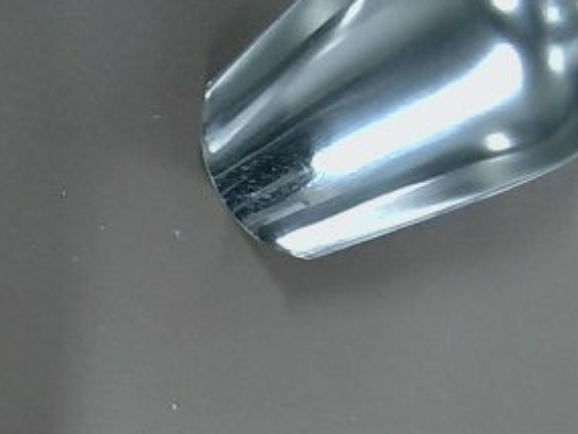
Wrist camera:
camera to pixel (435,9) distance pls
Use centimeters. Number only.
32.4
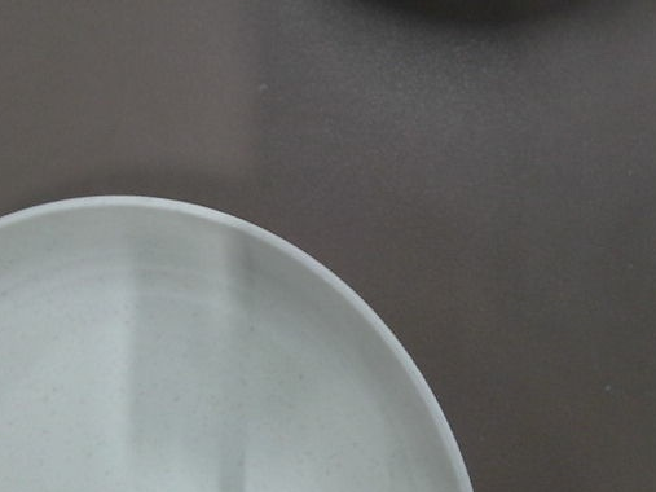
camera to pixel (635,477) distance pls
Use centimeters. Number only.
17.3
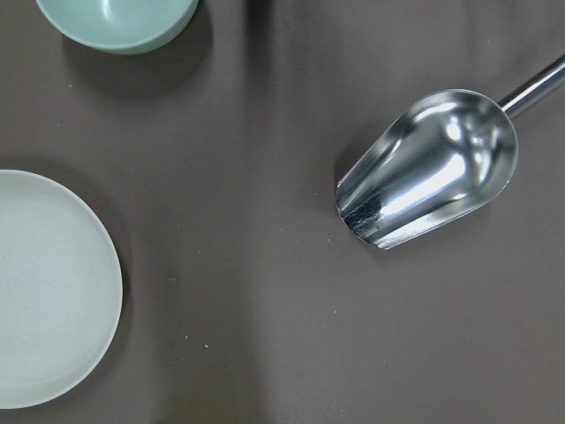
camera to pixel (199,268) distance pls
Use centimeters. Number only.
36.1
